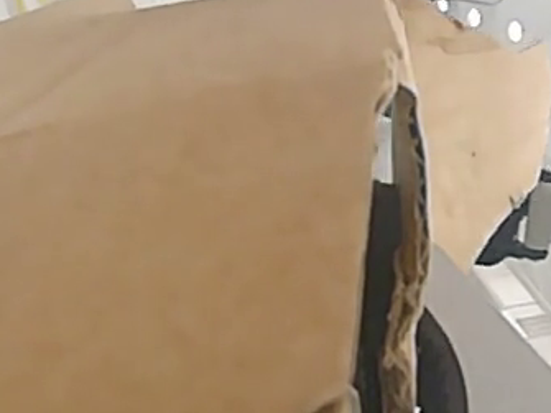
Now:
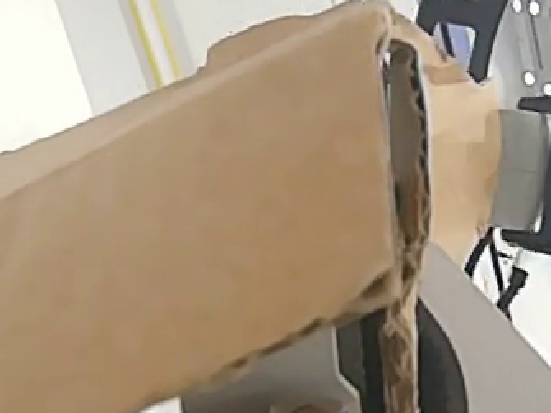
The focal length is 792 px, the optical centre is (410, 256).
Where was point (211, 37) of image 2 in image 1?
out of view
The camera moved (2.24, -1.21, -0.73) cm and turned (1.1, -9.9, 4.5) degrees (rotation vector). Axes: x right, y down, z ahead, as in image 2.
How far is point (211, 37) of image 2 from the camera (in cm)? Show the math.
In image 1: out of view, so can't triangulate
Depth by eye ≈ 314.6 cm
